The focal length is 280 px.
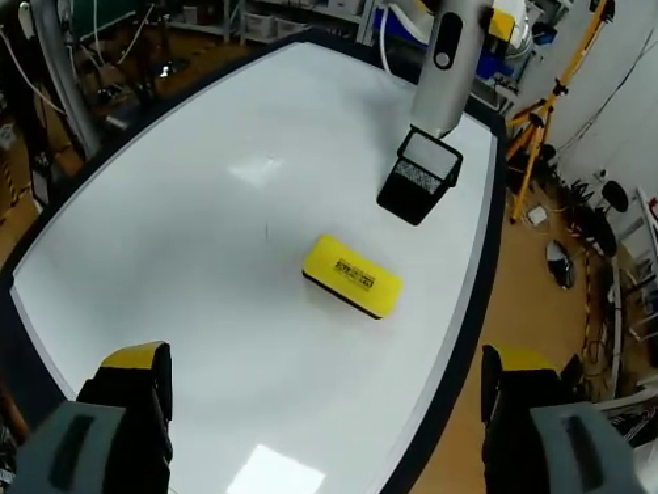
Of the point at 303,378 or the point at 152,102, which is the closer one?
the point at 303,378

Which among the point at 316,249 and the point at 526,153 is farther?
the point at 526,153

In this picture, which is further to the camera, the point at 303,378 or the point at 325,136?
the point at 325,136

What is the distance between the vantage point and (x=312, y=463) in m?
0.22

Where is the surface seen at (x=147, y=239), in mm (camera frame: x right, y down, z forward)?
(-233, -7, 300)

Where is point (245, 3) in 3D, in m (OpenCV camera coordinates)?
(-0.721, -2.083, 1.603)

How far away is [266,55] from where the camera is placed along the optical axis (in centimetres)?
54.5

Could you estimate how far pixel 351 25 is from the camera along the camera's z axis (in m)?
1.64

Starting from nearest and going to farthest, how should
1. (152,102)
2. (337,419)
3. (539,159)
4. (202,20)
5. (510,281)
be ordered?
(337,419)
(152,102)
(510,281)
(539,159)
(202,20)

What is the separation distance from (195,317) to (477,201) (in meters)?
0.46

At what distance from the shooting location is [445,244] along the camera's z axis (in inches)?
14.63

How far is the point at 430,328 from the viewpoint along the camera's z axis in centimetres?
31.2

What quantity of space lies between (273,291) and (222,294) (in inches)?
2.30

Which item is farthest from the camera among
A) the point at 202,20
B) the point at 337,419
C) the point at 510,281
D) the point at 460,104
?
the point at 202,20

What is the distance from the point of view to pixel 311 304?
0.998 feet

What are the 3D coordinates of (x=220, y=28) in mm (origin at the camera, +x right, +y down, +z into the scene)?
(-1065, -2120, 1917)

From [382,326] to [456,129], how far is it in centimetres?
46.6

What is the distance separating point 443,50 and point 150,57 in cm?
168.9

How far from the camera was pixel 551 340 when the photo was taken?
1184 millimetres

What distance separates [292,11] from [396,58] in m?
1.79

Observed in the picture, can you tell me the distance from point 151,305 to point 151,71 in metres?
1.61

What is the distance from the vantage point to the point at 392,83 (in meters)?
0.56

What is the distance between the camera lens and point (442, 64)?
196 millimetres
